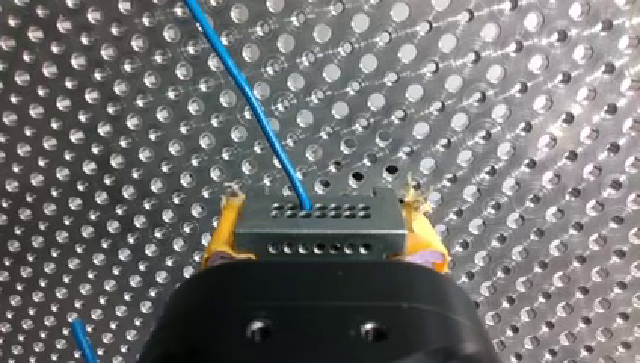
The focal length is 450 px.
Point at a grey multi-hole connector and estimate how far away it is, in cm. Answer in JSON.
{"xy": [352, 226], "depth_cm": 11.4}
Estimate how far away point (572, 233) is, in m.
0.245
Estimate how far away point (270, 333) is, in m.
0.073
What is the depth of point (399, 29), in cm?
22.5
